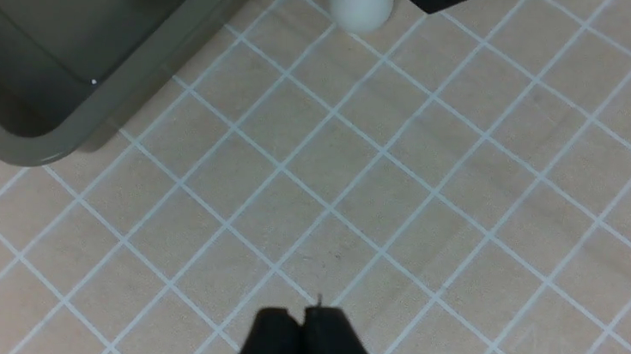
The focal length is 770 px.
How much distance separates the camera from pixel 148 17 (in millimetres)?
495

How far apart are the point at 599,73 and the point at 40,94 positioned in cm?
34.3

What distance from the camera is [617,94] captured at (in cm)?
46.9

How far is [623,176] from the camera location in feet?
1.49

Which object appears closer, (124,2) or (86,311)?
(86,311)

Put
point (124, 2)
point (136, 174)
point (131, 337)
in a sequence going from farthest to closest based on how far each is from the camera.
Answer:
1. point (124, 2)
2. point (136, 174)
3. point (131, 337)

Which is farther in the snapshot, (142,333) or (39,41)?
(39,41)

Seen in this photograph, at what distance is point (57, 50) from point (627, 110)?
0.35 metres

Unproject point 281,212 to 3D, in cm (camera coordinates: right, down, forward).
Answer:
(-2.0, 2.1, 45.5)

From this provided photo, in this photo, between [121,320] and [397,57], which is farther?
[397,57]

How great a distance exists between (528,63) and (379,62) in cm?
9.0

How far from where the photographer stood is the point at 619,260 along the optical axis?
0.44 m

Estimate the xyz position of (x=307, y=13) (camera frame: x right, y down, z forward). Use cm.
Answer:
(-0.5, -10.5, 49.5)

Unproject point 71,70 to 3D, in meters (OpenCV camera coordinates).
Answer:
(-0.154, -0.068, 0.486)

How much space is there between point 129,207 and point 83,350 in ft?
0.28

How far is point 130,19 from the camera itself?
495 millimetres

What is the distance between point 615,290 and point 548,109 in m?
0.11

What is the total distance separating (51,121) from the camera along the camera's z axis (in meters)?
0.47

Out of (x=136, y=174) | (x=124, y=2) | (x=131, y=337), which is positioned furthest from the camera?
(x=124, y=2)

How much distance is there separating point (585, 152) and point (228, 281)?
0.722 feet

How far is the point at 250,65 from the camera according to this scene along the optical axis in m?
0.48

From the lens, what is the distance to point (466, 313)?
1.418 ft

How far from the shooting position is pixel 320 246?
1.467ft
